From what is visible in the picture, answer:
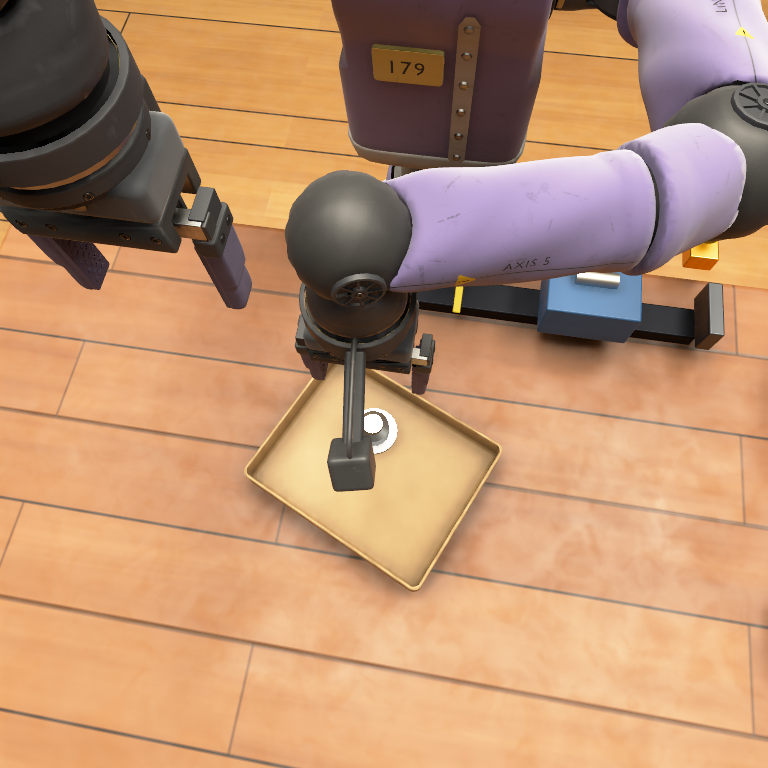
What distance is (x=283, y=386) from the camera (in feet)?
2.147

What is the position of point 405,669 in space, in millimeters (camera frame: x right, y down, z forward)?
(19, 255, 551)

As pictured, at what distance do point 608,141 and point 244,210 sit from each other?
1055 mm

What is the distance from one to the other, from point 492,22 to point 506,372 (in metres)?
0.323

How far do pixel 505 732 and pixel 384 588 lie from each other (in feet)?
0.516

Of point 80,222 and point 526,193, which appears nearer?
point 80,222

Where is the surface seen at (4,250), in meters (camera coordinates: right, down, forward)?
(-0.449, -0.158, 0.729)

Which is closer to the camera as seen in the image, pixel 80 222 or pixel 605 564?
pixel 80 222

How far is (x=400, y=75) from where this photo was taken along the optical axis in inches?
22.11

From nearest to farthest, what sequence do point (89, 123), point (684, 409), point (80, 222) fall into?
1. point (89, 123)
2. point (80, 222)
3. point (684, 409)

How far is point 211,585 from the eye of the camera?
1.910 ft

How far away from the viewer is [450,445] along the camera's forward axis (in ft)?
2.034

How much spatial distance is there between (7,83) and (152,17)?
223.7 centimetres

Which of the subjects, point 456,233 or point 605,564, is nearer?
point 456,233

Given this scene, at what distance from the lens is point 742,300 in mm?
675

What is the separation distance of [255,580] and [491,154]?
49.8 centimetres

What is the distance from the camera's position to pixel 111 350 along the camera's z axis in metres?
0.676

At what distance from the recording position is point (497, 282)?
12.56 inches

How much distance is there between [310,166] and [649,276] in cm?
129.0

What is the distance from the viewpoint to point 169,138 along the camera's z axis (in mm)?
232

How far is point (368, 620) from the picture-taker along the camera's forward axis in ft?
1.859

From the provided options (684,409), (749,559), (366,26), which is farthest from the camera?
(684,409)

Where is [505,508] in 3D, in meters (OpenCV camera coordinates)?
(0.118, 0.121, 0.600)
